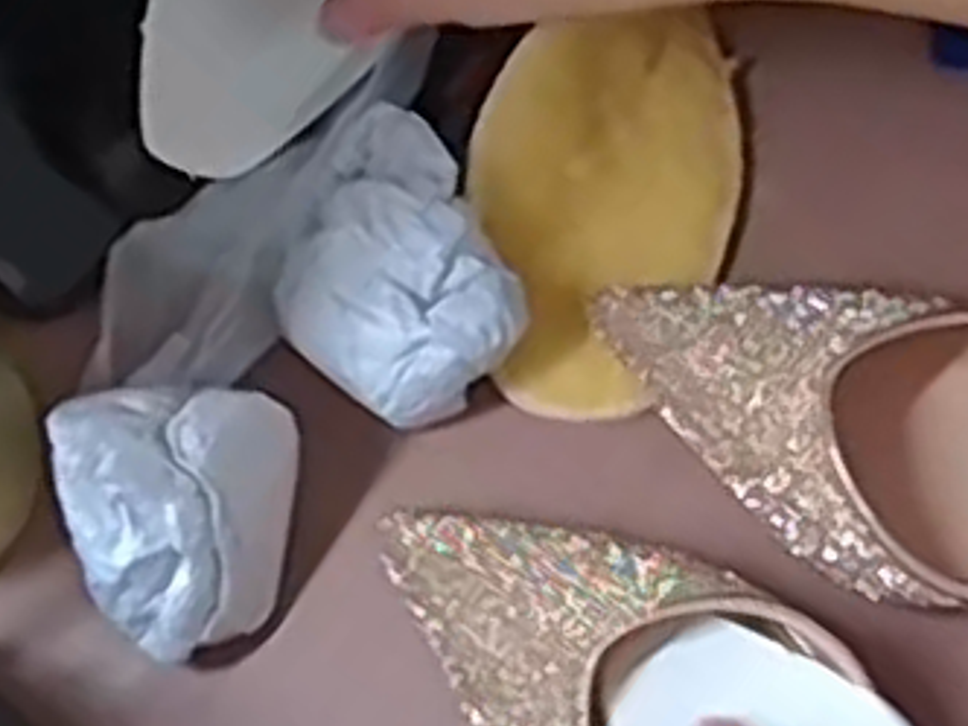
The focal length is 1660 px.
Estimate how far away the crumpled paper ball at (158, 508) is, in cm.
41.1
